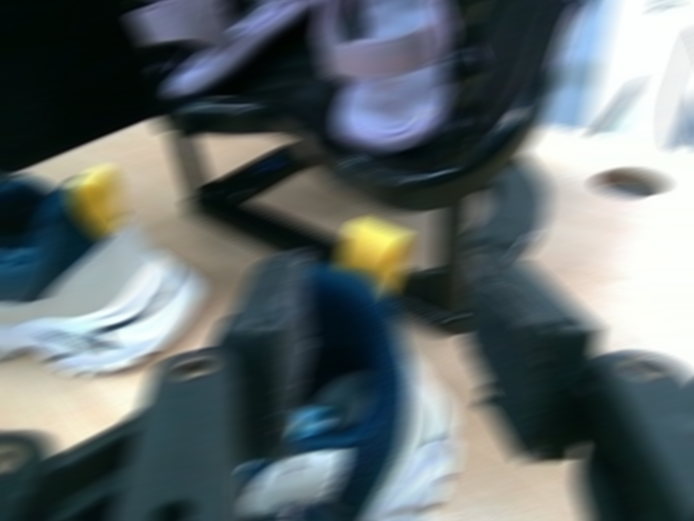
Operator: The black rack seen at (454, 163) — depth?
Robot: 21.4 cm
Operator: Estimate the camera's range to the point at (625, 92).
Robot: 195.5 cm
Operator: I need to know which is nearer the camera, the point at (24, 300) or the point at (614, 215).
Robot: the point at (24, 300)
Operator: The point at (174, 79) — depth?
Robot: 32.3 cm
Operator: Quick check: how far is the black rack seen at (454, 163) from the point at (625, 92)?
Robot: 217.2 cm
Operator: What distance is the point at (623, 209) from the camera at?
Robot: 35.8 cm
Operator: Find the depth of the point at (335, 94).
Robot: 28.0 cm
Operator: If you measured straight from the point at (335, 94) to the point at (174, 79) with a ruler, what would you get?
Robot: 12.2 cm
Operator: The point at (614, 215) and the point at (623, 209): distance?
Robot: 1.2 cm
